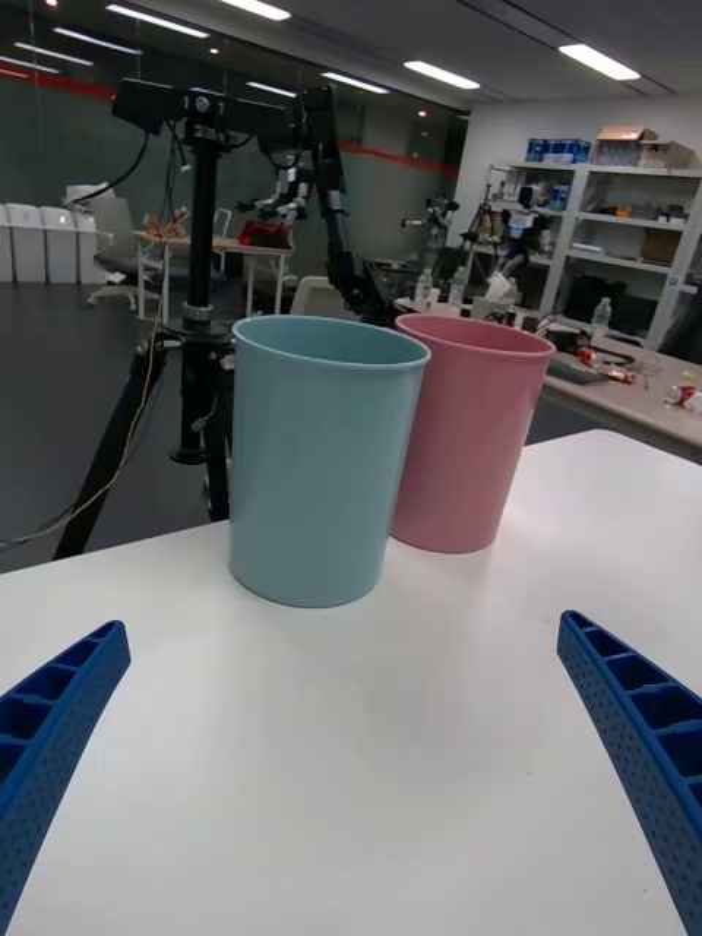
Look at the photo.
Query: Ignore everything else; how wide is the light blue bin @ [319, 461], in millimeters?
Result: Around 144 millimeters across.
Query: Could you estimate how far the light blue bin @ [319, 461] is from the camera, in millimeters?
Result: 441 millimeters.
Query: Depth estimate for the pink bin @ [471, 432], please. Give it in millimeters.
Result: Somewhere near 555 millimeters.
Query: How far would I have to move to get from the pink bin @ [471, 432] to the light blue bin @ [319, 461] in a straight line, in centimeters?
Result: About 18.5 centimeters apart.
